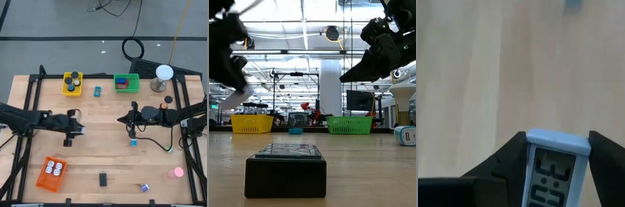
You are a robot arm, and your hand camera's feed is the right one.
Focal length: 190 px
**Question:** is the camera less than 20 centimetres away from the small white digital clock located at column 551, row 172
Write 1 for yes and 0 for no.
**Answer:** 1

**Question:** Need depth of pixel column 500, row 98 from the camera. I need it in cm.
**Answer:** It's roughly 23.4 centimetres from the lens.

**Question:** Guess how far pixel column 518, row 119 is from the lens. I need it in cm.
**Answer:** About 21.5 centimetres.

**Question:** Need depth of pixel column 577, row 60 from the camera. I need it in cm.
**Answer:** Somewhere near 23.4 centimetres.

**Question:** Let me know the depth of pixel column 449, row 64. I need it in cm.
**Answer:** That's 28.6 centimetres.

**Question:** I want to know how far the small white digital clock located at column 551, row 172 is from pixel column 518, row 119. I need it in cm.
**Answer:** It's about 12.5 centimetres.

